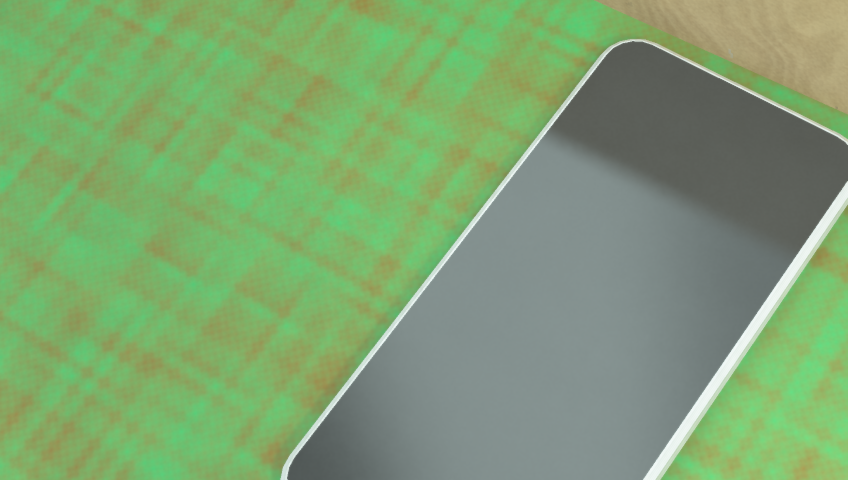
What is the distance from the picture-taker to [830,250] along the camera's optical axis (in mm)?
414

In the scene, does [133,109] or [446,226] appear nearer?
[446,226]

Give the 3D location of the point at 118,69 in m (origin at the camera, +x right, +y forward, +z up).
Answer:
(-0.087, 0.471, 0.049)

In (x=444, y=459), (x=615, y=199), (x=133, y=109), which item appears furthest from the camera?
(x=133, y=109)

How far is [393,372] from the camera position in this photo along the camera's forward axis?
0.41 metres

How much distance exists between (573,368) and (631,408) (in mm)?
17

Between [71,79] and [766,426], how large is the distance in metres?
0.22

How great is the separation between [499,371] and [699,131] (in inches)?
3.30

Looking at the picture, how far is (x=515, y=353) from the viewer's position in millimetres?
403

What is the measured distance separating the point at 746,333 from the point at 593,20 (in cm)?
10.7

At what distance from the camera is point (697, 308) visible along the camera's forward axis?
40.3cm

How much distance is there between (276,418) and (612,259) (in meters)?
0.09

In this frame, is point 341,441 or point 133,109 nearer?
point 341,441

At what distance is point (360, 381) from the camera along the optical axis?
1.328 feet

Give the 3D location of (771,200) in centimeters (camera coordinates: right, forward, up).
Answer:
(8.7, 41.4, 1.0)

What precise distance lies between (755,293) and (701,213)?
2.6 centimetres

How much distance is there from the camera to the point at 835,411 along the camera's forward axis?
39.4 centimetres

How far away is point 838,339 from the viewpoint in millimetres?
403

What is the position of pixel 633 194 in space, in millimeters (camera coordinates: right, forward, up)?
(53, 420, 12)

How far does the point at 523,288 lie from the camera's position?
411 mm

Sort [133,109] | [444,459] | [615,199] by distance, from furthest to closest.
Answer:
[133,109] → [615,199] → [444,459]

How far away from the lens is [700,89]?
43.2 cm

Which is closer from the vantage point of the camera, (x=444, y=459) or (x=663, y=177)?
(x=444, y=459)
